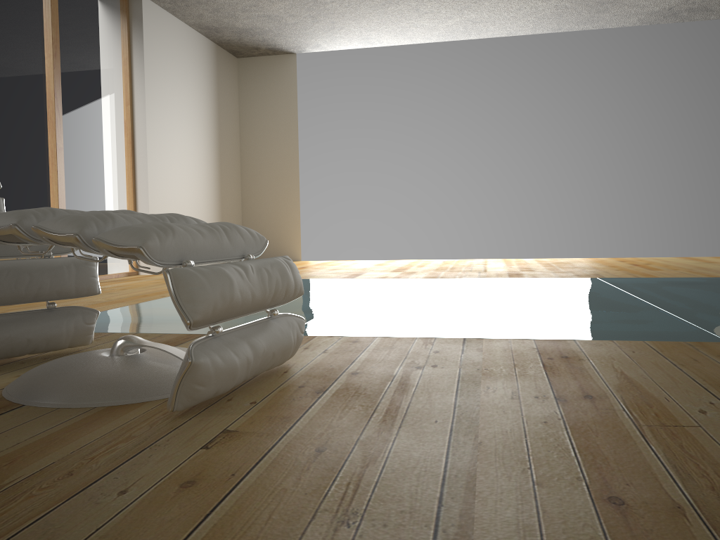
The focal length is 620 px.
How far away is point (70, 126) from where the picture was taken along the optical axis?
4710mm

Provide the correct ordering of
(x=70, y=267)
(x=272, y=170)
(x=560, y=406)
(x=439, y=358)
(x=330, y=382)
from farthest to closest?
(x=272, y=170) → (x=70, y=267) → (x=439, y=358) → (x=330, y=382) → (x=560, y=406)

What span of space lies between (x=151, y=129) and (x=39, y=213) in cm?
440

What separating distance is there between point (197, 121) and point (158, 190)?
1.11 meters

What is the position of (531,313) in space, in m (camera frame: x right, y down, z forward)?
(0.72, 0.26, 2.61)

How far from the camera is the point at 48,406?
135 centimetres

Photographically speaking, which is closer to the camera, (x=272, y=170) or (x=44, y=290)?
(x=44, y=290)

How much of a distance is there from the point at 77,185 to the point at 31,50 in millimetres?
1007

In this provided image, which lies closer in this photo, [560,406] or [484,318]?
[560,406]

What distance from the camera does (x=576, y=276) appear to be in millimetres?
4414

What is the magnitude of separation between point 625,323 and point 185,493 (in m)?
1.89

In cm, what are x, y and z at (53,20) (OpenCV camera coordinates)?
(-222, -167, 451)

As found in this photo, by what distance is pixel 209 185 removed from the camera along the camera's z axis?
669 centimetres

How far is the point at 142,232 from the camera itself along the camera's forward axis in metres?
1.28

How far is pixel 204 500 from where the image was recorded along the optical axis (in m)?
0.86

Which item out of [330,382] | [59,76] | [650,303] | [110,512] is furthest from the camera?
[59,76]

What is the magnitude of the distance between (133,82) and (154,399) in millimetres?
4739

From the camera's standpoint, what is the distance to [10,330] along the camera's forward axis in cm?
177

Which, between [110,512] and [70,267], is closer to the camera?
[110,512]

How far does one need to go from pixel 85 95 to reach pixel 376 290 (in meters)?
2.93

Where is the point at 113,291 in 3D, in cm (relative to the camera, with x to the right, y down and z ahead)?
(-159, 26, 402)

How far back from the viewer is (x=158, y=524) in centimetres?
79

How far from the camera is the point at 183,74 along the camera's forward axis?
6.16 meters
